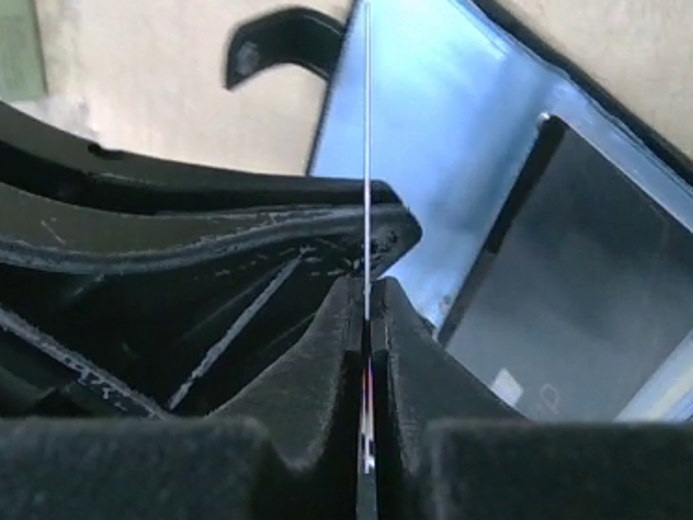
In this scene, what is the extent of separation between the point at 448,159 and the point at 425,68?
0.03 m

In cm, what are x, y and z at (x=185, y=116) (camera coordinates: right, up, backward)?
(-7.7, 6.9, -35.1)

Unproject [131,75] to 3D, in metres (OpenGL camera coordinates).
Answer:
(-0.116, 0.100, -0.393)

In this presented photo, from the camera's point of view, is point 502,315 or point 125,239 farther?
point 502,315

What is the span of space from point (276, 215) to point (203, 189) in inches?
0.80

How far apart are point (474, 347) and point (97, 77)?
0.32 m

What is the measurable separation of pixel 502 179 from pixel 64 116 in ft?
1.37

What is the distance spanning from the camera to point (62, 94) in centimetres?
50.6

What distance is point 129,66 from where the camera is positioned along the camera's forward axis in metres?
0.39

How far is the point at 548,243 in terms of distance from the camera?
0.17 metres

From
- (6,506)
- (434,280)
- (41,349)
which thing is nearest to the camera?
(6,506)

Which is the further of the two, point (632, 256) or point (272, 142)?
point (272, 142)

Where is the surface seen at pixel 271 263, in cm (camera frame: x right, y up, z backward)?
(-1.9, -0.1, -18.3)

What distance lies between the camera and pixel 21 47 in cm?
50.9

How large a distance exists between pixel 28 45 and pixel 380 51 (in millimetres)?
393

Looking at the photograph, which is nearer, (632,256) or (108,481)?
(108,481)

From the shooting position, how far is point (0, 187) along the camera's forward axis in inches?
5.62

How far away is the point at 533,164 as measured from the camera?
174 mm

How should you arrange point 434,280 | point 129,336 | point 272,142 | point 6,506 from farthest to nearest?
1. point 272,142
2. point 434,280
3. point 129,336
4. point 6,506

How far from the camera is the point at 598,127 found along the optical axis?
15.8 cm

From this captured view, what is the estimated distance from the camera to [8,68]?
0.51 metres

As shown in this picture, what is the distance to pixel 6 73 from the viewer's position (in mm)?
511
